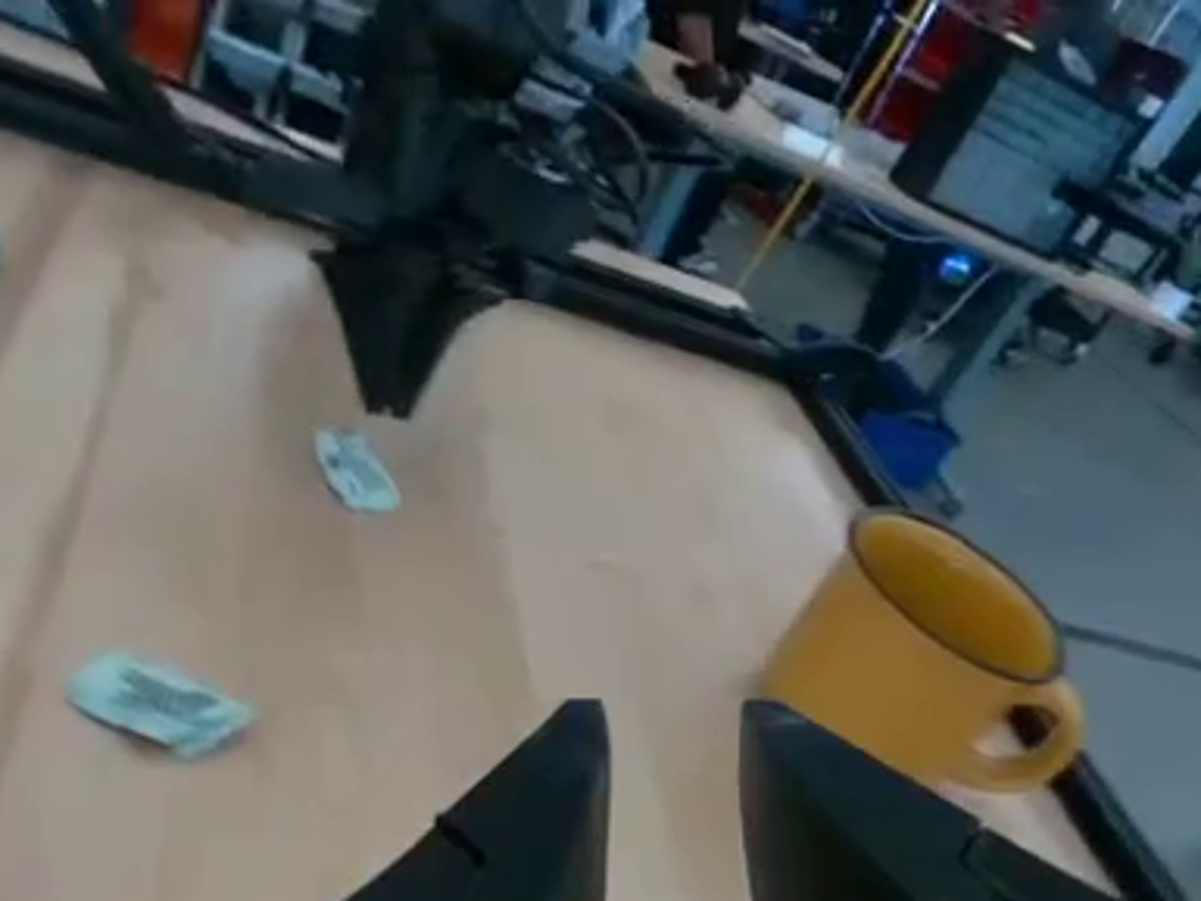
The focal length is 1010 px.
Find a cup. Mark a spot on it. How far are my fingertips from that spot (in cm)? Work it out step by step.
Where the fingertips would meet: pixel (667, 736), depth ≈ 10.9 cm
Cup: pixel (921, 650), depth ≈ 41.3 cm
Forward = object depth - fingertip depth = 41.3 - 10.9 = 30.4 cm
Right of the fingertips ≈ 13.4 cm
Down from the fingertips ≈ 1.6 cm
Straight-line distance = √(forward² + right² + down²) = √(30.4² + 13.4² + 1.6²) = 33.3 cm
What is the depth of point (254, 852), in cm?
31.4
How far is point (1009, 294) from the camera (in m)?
2.999
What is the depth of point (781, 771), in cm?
8.8
